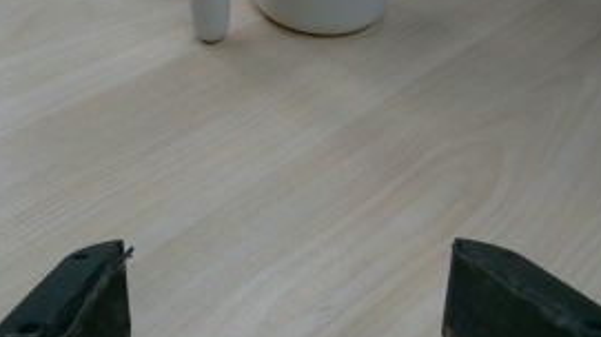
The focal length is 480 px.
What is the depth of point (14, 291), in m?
0.15
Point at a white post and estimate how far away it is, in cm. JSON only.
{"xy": [209, 3], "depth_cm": 20.8}
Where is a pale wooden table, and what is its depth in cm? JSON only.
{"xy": [258, 191], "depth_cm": 17.5}
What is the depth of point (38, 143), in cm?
18.4
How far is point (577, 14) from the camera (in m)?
0.26
